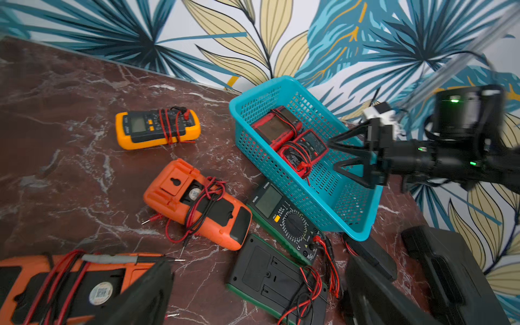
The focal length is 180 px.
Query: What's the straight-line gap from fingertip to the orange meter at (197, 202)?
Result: Approximately 8.5 inches.
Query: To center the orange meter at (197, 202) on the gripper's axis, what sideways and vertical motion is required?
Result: Left by 3.9 inches and down by 3.8 inches.
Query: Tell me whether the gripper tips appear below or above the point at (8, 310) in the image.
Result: Above.
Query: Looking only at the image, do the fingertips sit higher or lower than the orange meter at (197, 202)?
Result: Lower.
